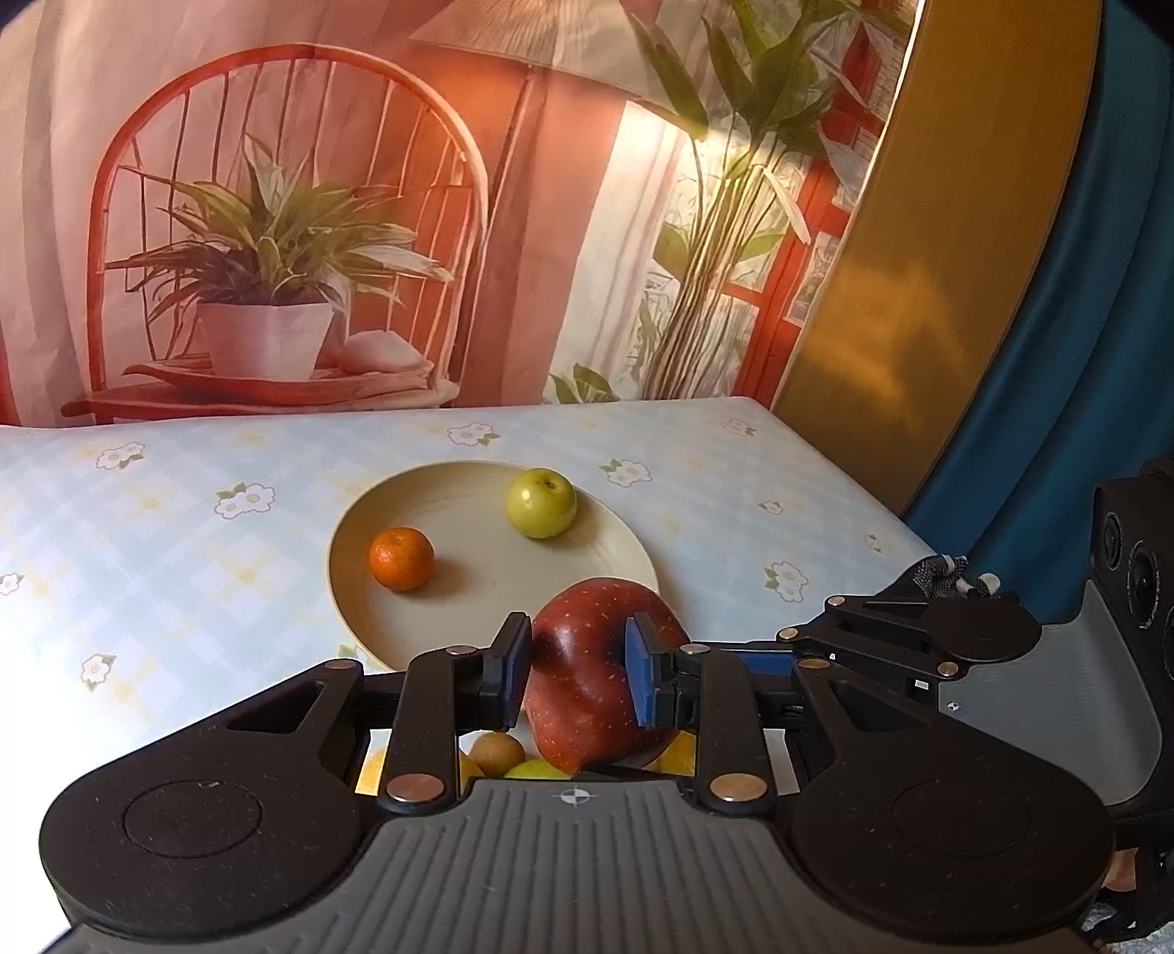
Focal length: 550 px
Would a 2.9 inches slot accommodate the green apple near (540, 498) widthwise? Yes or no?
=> yes
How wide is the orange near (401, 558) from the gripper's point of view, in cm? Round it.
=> 4 centimetres
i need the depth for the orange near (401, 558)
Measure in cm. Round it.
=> 29 centimetres
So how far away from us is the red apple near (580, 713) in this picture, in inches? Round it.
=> 6 inches
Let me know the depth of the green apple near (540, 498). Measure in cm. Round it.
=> 35 centimetres
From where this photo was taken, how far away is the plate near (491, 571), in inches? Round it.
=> 13 inches
